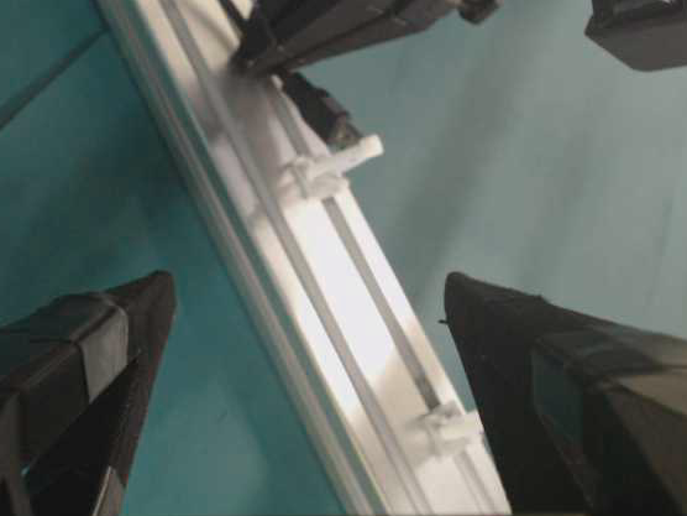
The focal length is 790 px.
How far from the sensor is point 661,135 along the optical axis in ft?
1.88

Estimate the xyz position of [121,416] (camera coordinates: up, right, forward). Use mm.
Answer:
(-27, -38, 135)

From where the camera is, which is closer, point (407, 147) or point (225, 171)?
point (225, 171)

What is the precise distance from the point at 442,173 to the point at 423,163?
0.043 feet

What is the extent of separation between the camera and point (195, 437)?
298mm

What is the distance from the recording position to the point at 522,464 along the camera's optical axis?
13.1 cm

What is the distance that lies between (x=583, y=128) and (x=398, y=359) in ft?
0.87

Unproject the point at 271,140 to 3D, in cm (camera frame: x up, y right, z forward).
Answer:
(5.0, -3.1, 33.7)

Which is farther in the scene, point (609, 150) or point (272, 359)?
point (609, 150)

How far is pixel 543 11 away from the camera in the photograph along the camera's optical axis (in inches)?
21.87

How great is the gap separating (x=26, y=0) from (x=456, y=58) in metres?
0.25

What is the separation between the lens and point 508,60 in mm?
509

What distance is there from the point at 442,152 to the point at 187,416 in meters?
0.22

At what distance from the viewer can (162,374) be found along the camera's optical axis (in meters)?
0.30

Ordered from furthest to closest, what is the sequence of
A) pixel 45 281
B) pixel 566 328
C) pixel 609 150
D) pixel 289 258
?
pixel 609 150 > pixel 289 258 > pixel 45 281 > pixel 566 328

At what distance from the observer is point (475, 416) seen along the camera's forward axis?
1.057 ft

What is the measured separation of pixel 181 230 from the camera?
1.084 feet

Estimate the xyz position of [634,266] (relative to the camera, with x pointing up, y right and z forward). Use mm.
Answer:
(-5, 180, 491)

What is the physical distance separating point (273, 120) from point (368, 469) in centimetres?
15.1

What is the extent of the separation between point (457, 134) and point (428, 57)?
0.05 metres

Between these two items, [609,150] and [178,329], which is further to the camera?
[609,150]

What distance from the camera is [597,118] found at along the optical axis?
535 mm

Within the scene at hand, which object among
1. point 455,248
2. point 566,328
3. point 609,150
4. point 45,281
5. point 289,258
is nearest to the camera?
point 566,328
